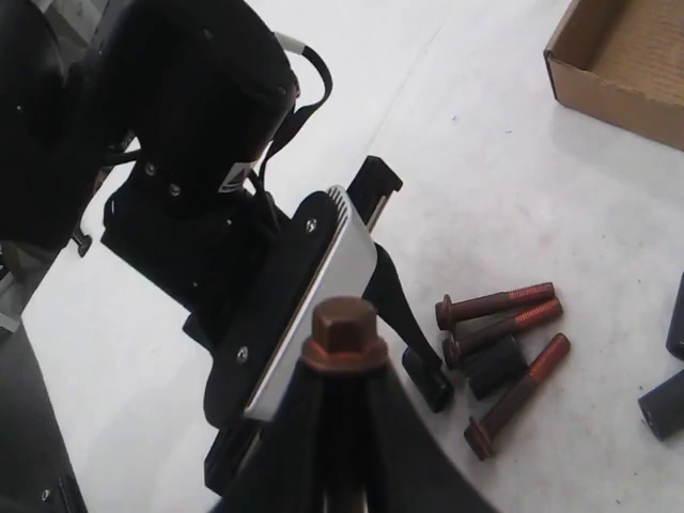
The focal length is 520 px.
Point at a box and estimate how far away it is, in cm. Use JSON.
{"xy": [613, 56], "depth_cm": 34.6}
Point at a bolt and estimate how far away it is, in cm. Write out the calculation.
Location: (481, 433)
Edge pixels: (472, 449), (556, 334)
Span in the image = sqrt((556 - 472)^2 + (449 - 334)^2) = 142 px
Real span ≈ 7.5 cm
Depth = focal length * real span / span in the image = 520 * 7.5 / 142 = 27.5 cm
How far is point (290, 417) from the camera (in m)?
0.091
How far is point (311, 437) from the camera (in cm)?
8.9
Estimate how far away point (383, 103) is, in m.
0.451
